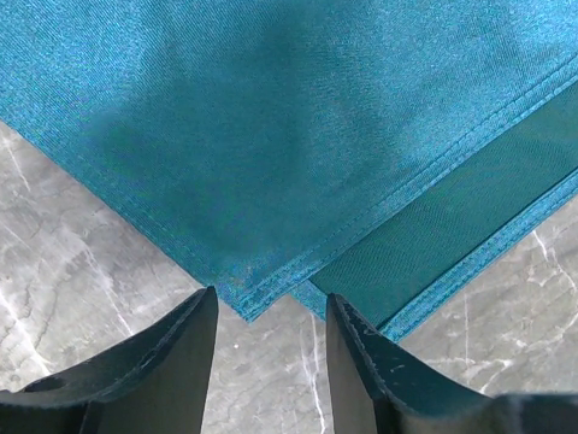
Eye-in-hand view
### Which one is closer up, the point at <116, 411> or the point at <325, 422>?
point at <116, 411>

### Now find how far the point at <325, 422> is from the point at <465, 150>. Give it in millimetres. Roughly is fine. Just the number.
139

### Find the real distance, not the image one, between the point at <98, 34> and the point at <229, 121>. Give it in millimetres. Roughly is fine. Just the number.
41

### Find the depth of the point at <98, 34>. Give it in millimetres. Roughly is fine. Just the number.
127

### From this vantage point, how far off is the point at <465, 150> (millimetres)? Roughly is fine. Just the number.
157

### Where along the depth axis is the point at <372, 11>, counting from the camera (millimetres)? Roughly is fine. Just the number.
135

